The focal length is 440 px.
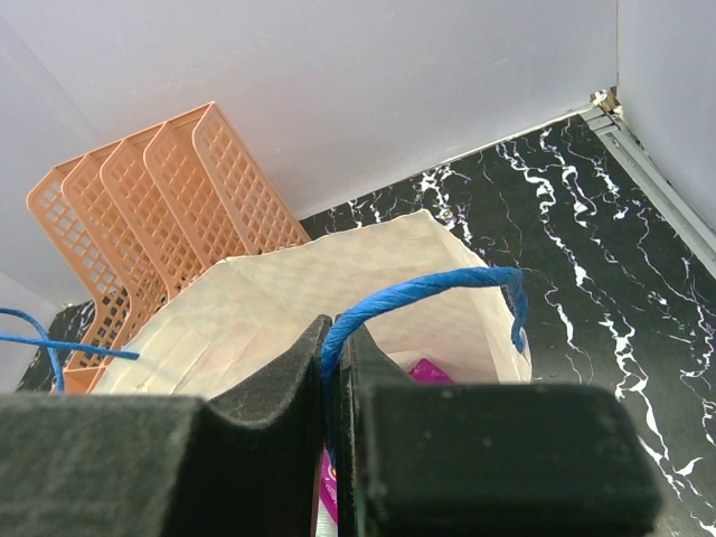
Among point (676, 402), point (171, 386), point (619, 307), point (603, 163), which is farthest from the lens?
point (603, 163)

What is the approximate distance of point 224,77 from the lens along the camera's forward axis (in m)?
0.649

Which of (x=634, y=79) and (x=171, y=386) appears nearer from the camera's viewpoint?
(x=171, y=386)

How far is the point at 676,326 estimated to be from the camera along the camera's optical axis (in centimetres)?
41.9

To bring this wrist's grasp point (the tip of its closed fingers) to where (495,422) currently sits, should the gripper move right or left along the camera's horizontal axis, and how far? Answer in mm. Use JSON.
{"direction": "right", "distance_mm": 18}

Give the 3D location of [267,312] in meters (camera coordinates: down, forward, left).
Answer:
(0.031, 0.344, 0.071)

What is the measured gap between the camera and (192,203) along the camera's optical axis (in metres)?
0.602

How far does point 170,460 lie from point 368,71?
69.0 cm

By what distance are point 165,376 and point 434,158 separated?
1.852ft

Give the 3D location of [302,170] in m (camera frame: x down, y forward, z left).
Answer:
(-0.176, 0.759, 0.097)

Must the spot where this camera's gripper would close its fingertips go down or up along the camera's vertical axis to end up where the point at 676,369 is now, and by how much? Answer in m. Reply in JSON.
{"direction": "down", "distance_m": 0.071}

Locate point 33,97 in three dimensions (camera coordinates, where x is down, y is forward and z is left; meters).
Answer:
(-0.265, 0.660, 0.494)

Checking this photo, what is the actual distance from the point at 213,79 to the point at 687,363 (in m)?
0.684

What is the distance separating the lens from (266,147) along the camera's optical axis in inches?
28.59

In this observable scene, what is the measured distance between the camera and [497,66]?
2.131ft

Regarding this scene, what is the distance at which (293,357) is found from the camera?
0.105m

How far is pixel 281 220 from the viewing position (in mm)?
656

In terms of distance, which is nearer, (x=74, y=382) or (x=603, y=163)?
(x=603, y=163)

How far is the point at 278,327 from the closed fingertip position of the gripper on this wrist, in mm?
218

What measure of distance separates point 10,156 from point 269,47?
47.9 centimetres

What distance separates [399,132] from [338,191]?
0.151m

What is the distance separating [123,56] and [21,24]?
5.00 inches

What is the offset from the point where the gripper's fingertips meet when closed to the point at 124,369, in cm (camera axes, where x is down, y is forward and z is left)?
(5.1, 15.8, 15.6)

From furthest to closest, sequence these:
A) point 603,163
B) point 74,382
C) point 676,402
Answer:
1. point 74,382
2. point 603,163
3. point 676,402

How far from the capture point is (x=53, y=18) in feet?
1.930

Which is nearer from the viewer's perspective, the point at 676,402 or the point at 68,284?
the point at 676,402

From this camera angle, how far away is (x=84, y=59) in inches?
24.62
